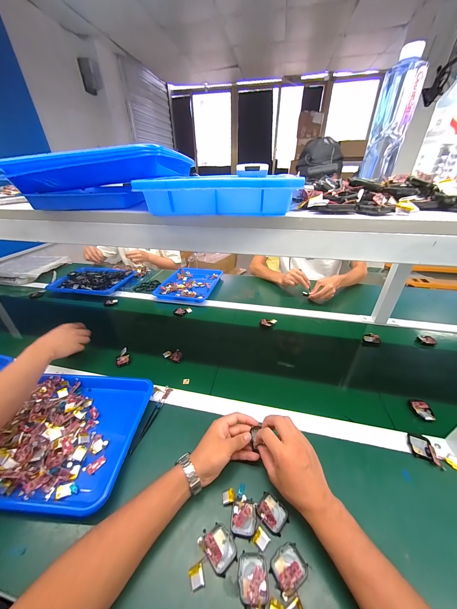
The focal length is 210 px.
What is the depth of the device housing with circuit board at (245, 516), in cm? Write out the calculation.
Edge pixels: (246, 499), (241, 537)
Physical size ≈ 6.2 cm
Size in the image = √((246 - 241)² + (537 - 499)²) = 38 px
Depth = focal length · physical size / size in the image = 210 · 6.2 / 38 = 34.3 cm
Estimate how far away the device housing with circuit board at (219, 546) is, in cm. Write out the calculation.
Edge pixels: (204, 530), (227, 569)
Physical size ≈ 6.8 cm
Size in the image = √((227 - 204)² + (569 - 530)²) = 45 px
Depth = focal length · physical size / size in the image = 210 · 6.8 / 45 = 31.7 cm
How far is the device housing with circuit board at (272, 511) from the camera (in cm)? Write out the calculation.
Edge pixels: (259, 501), (284, 526)
Physical size ≈ 5.7 cm
Size in the image = √((284 - 259)² + (526 - 501)²) = 35 px
Depth = focal length · physical size / size in the image = 210 · 5.7 / 35 = 34.2 cm
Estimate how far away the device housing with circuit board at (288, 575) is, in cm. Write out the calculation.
Edge pixels: (277, 549), (296, 593)
Physical size ≈ 6.7 cm
Size in the image = √((296 - 277)² + (593 - 549)²) = 48 px
Depth = focal length · physical size / size in the image = 210 · 6.7 / 48 = 29.3 cm
